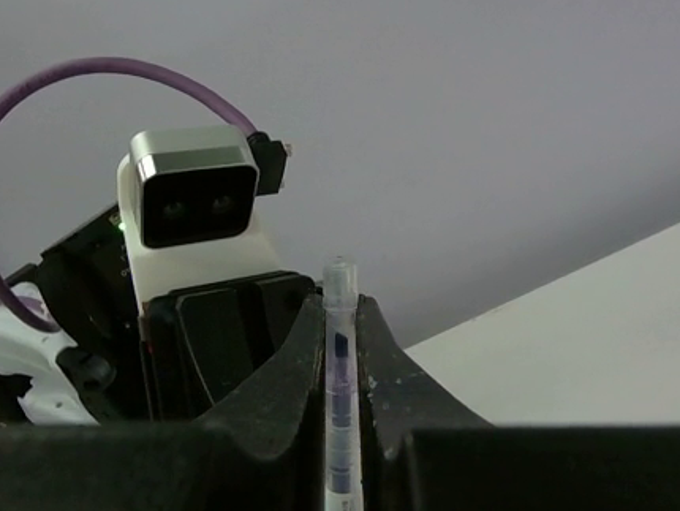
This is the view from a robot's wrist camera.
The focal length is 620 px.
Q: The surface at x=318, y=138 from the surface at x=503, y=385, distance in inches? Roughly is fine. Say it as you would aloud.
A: thirteen inches
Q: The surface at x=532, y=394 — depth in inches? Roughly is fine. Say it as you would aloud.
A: twenty-three inches
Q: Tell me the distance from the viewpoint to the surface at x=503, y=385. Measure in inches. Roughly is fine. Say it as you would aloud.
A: twenty-four inches
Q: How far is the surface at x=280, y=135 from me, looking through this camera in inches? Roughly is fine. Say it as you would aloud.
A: twenty-six inches
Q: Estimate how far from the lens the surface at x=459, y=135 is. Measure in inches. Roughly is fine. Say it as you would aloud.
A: twenty-seven inches
